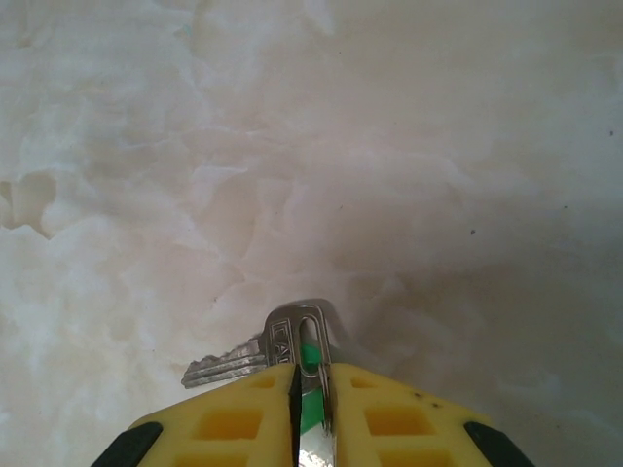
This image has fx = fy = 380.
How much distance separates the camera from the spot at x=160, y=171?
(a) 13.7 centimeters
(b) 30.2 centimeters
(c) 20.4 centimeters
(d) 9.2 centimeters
(a) 13.7 centimeters

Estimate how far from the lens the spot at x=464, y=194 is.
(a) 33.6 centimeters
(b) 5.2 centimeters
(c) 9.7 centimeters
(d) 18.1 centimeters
(c) 9.7 centimeters

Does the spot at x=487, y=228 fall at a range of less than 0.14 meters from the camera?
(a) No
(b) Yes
(b) Yes

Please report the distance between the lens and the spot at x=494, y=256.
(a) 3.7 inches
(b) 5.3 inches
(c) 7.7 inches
(a) 3.7 inches

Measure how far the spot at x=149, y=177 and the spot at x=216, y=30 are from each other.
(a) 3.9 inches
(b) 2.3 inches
(b) 2.3 inches

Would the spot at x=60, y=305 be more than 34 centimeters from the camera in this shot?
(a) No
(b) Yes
(a) No

